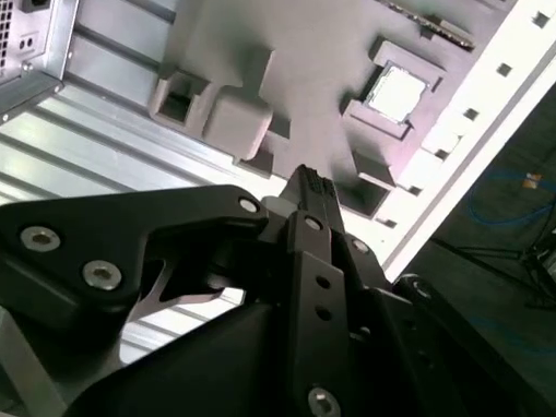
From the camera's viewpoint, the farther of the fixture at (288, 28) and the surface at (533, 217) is the surface at (533, 217).
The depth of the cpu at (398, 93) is 33 cm.
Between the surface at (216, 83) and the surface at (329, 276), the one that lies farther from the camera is the surface at (216, 83).
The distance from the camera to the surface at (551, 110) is 120 cm.
